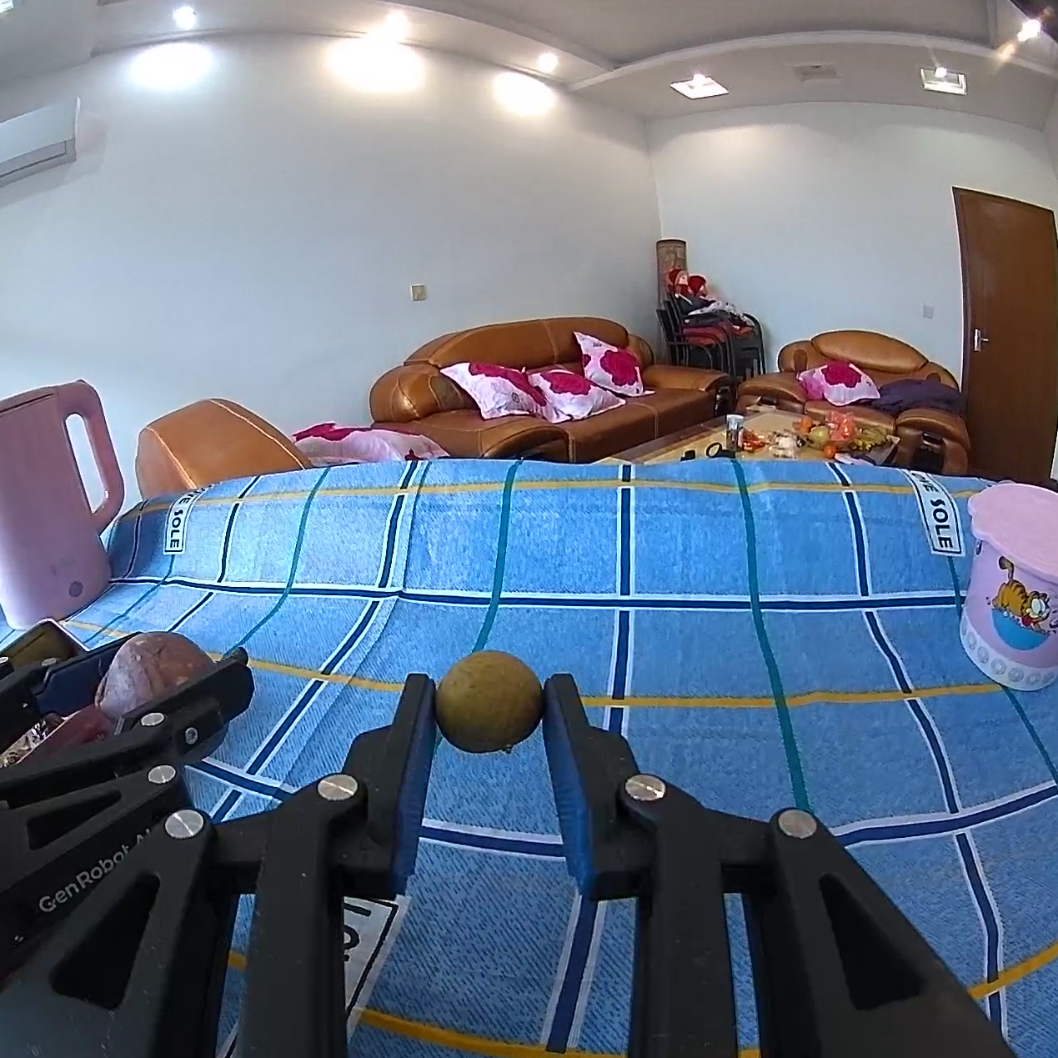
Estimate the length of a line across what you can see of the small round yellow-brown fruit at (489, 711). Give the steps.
True size ≈ 2.3 cm
Endpoints: (489, 650), (489, 752)
Size in pixels = 752 - 650 = 102 px
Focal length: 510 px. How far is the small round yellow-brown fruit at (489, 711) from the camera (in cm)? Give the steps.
Depth = focal length × true size / size in pixels = 510 × 2.3 / 102 = 11.5 cm
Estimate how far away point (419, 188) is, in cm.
228.8
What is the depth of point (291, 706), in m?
0.247
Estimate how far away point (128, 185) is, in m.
1.375
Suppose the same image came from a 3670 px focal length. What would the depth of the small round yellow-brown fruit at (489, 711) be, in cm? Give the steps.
Depth = focal length × true size / size in pixels = 3670 × 2.3 / 102 = 82.8 cm
